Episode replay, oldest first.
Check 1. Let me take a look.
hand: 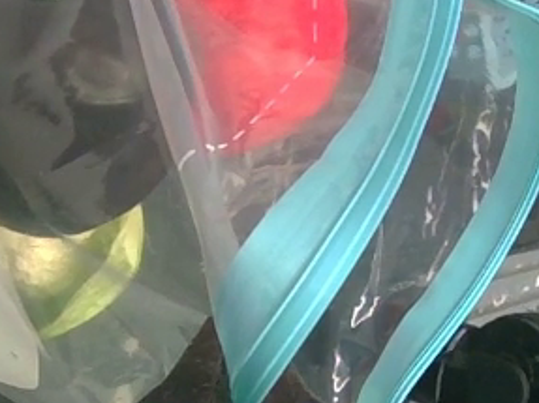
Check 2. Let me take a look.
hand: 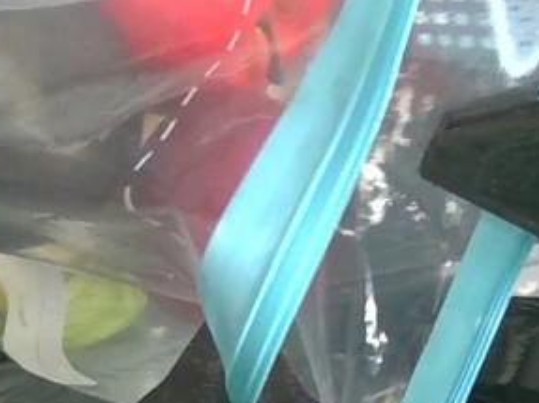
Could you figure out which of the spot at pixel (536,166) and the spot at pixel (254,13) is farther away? the spot at pixel (254,13)
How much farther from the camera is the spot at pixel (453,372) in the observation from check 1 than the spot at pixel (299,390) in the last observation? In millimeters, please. 388 mm
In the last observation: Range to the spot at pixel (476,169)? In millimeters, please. 166 mm
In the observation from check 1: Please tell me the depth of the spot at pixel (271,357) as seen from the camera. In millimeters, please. 103 mm
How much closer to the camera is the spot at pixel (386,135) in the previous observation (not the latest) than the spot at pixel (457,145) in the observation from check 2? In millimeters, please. 43 mm
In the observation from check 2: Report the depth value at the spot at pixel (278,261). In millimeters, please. 110 mm
